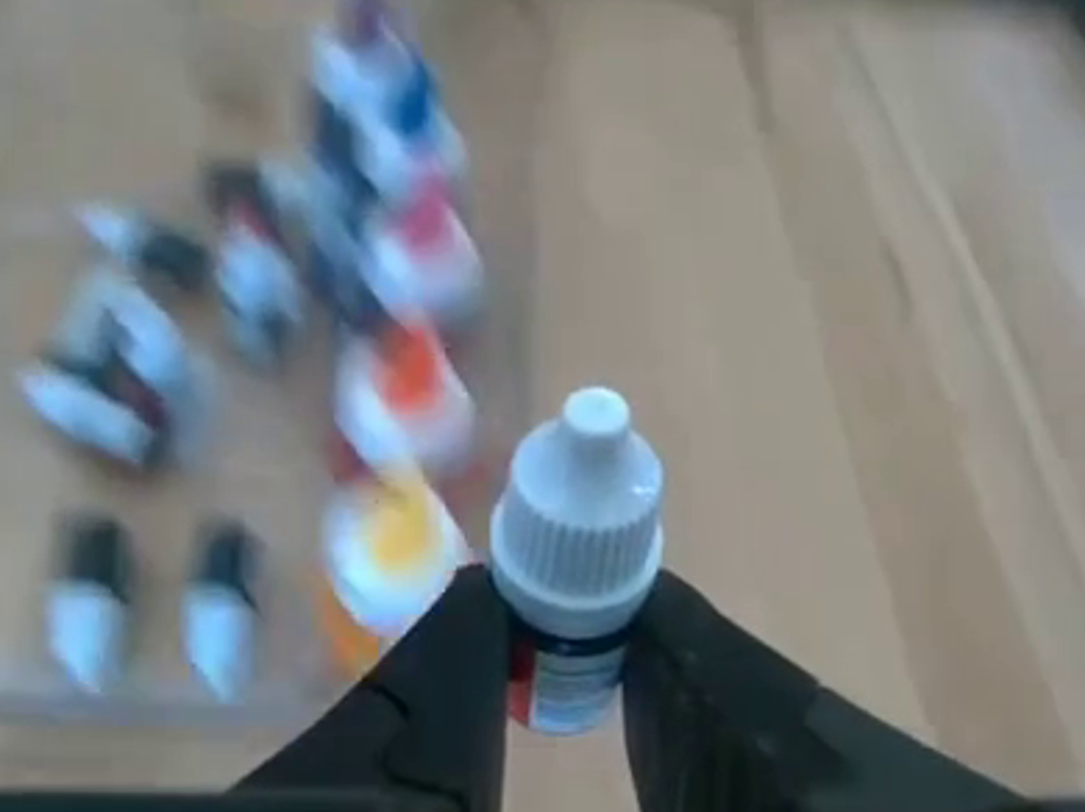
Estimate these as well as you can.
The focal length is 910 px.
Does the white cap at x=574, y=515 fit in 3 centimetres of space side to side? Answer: yes
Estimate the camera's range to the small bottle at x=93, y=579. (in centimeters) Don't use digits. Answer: twenty-six centimetres
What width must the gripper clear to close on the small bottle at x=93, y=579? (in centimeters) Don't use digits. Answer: two centimetres
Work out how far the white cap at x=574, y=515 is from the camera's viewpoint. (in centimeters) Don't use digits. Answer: eight centimetres
